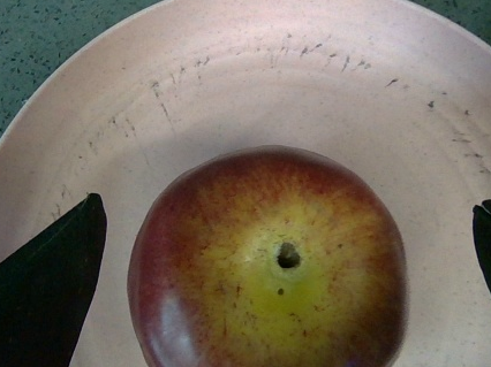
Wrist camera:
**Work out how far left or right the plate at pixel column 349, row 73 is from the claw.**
right 3.8 centimeters

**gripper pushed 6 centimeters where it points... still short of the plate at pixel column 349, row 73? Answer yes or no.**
yes

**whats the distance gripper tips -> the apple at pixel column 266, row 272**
1.4 centimeters

